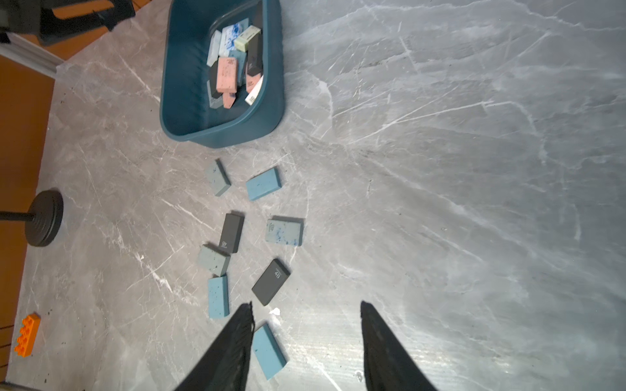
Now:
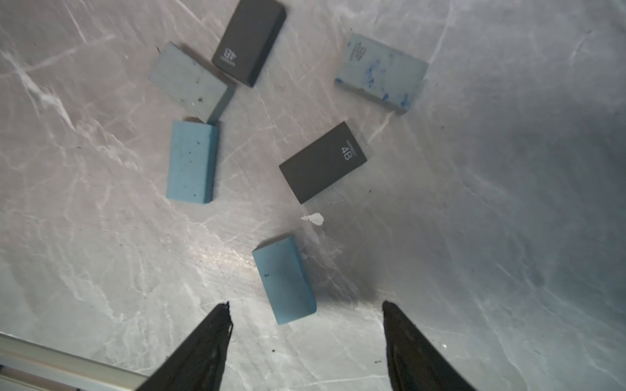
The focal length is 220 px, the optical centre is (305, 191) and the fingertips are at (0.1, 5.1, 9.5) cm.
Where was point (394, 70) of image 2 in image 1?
[287, 230]
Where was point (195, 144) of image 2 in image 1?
[217, 288]
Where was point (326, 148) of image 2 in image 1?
[268, 275]
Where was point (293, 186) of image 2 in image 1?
[259, 298]
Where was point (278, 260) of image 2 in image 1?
[260, 340]
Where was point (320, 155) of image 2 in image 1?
[267, 279]
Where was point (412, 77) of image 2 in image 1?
[295, 231]
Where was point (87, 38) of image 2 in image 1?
[175, 250]
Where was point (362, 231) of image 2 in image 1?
[298, 313]
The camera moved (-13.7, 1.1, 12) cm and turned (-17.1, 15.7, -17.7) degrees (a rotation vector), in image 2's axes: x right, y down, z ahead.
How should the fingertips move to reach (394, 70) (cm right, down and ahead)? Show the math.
Match in image 1: (287, 230)
Lens distortion: small
With the camera's turn undone = (287, 230) rotated by (17.1, -15.7, 17.7) degrees = (222, 147)
Parallax in x = 222 - 394 = -172 px
Pixels from centre = 222 - 305 = -83 px
Depth = (focal length * move right - pixels from centre * move ahead) / parallax = (220 * (-13.7) - (-83) * 12) / (-172) = (-3014 - (-996)) / (-172) = -2018 / (-172) = 11.7 cm
Right of the camera: about 4.8 cm
Down from the camera: about -6.0 cm
Offset = (right, down, depth) - fingertips = (4.8, -6.0, 11.7) - (0.1, 5.1, 9.5) = (4.7, -11.1, 2.2) cm
Between the fingers? no
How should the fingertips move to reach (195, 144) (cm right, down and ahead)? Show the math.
Match in image 1: (217, 288)
Lens distortion: small
With the camera's turn undone = (217, 288) rotated by (17.1, -15.7, 17.7) degrees = (127, 184)
Parallax in x = 127 - 195 = -68 px
Pixels from centre = 127 - 305 = -178 px
Depth = (focal length * move right - pixels from centre * move ahead) / parallax = (220 * (-13.7) - (-178) * 12) / (-68) = (-3014 - (-2136)) / (-68) = -878 / (-68) = 12.9 cm
Right of the camera: about -6.6 cm
Down from the camera: about -2.5 cm
Offset = (right, down, depth) - fingertips = (-6.6, -2.5, 12.9) - (0.1, 5.1, 9.5) = (-6.7, -7.6, 3.4) cm
Between the fingers? no
